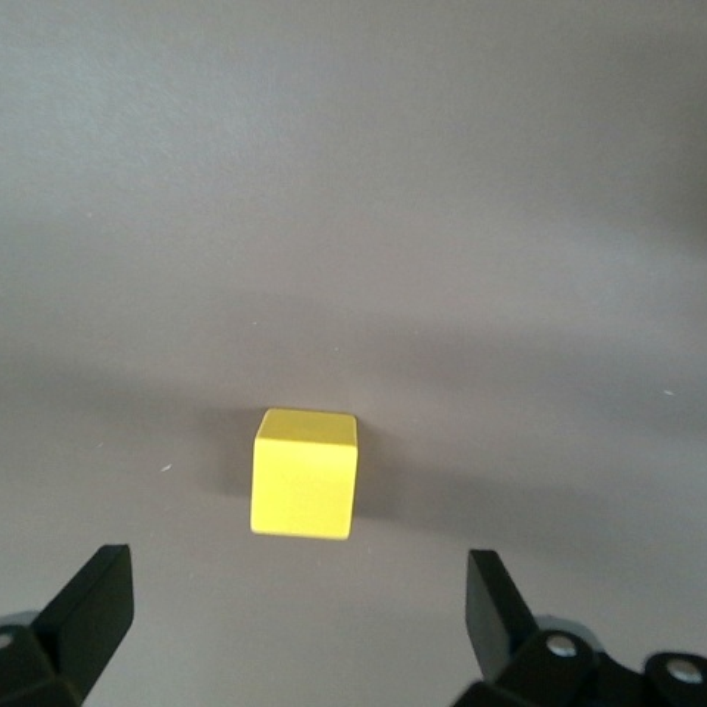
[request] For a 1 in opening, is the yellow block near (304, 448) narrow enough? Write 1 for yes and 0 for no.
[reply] 0
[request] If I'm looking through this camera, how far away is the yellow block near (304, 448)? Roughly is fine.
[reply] The depth of the yellow block near (304, 448) is 27 cm.
